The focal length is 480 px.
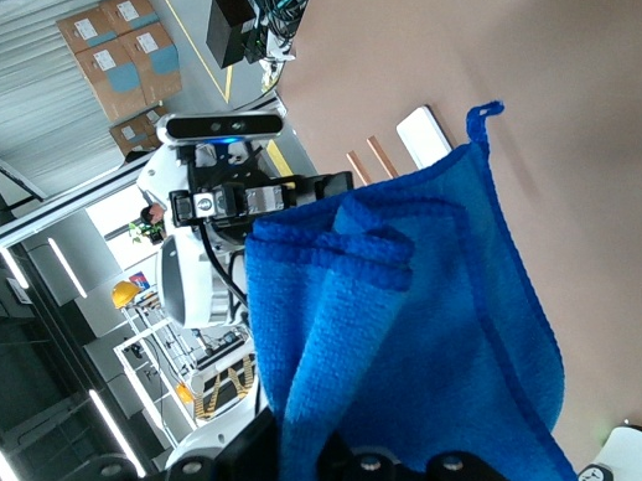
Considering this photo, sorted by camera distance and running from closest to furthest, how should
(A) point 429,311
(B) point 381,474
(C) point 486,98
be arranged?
(B) point 381,474
(A) point 429,311
(C) point 486,98

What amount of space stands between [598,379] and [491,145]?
41.1 cm

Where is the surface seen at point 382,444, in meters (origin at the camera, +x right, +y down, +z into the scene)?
(0.018, 0.061, 0.142)

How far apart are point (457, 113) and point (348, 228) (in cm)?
66.0

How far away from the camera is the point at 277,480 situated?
13.2 centimetres

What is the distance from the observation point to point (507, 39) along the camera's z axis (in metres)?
0.582

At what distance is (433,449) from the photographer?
0.147m

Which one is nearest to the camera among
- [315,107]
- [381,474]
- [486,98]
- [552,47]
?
[381,474]

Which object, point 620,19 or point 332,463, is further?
point 620,19

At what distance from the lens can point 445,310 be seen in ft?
0.504

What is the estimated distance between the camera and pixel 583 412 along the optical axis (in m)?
0.820

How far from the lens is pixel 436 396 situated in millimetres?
149

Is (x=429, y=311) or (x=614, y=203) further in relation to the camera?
(x=614, y=203)

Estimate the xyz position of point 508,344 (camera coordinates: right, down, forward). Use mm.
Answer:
(68, 37, 171)

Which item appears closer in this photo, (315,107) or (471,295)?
(471,295)

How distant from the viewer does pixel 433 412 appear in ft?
0.485

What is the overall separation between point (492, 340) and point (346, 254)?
2.84 inches

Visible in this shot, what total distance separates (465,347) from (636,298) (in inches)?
22.71

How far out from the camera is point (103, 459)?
107mm

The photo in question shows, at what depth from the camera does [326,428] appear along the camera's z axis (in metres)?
0.120

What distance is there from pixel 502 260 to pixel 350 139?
91.6 centimetres

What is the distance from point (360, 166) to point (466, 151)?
0.912 metres

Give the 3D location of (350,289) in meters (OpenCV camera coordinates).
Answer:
(0.007, 0.012, 0.113)
